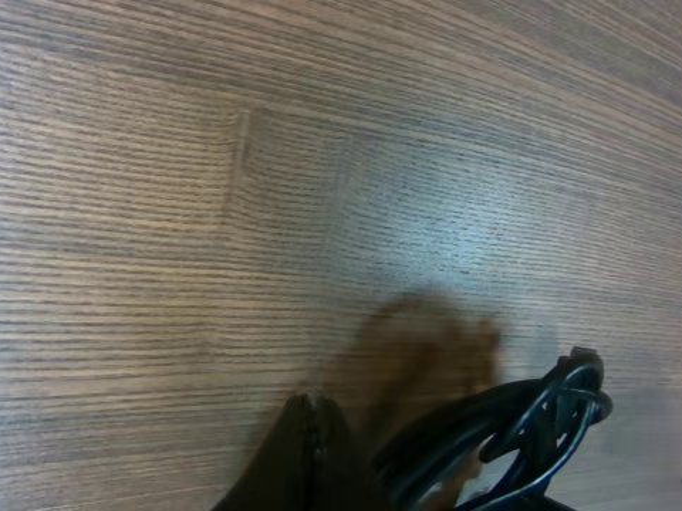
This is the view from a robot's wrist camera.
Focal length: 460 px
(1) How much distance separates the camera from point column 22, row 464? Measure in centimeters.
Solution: 13.3 centimeters.
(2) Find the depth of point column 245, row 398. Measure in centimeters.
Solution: 16.2 centimeters.
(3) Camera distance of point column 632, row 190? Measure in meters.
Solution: 0.230 meters.
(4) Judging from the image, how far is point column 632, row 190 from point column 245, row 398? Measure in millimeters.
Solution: 206 millimeters.
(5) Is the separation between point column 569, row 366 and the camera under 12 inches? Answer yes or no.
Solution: Yes.
